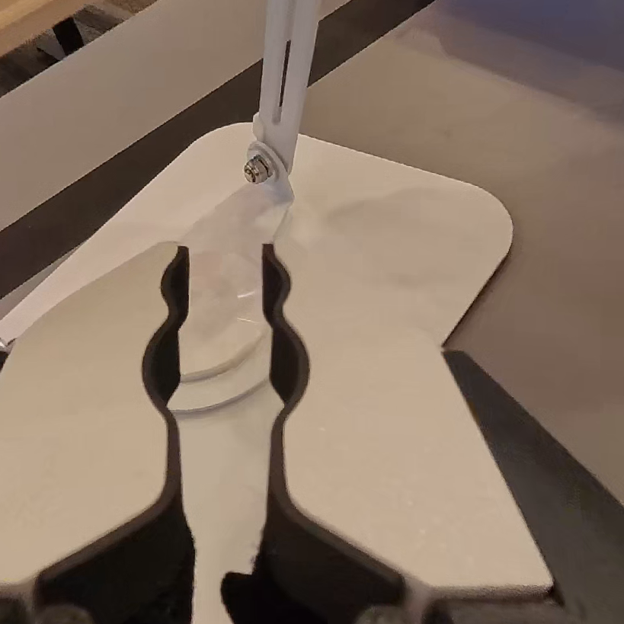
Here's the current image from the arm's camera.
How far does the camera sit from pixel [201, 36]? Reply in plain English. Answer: Depth: 392 millimeters.
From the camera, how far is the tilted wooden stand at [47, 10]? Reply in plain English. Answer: I'd say 100 millimeters.
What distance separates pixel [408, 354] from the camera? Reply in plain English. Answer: Its depth is about 96 millimeters.
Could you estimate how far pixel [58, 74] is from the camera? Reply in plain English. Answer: Somewhere near 397 millimeters.
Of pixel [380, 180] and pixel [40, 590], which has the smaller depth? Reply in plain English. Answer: Pixel [40, 590], I think.
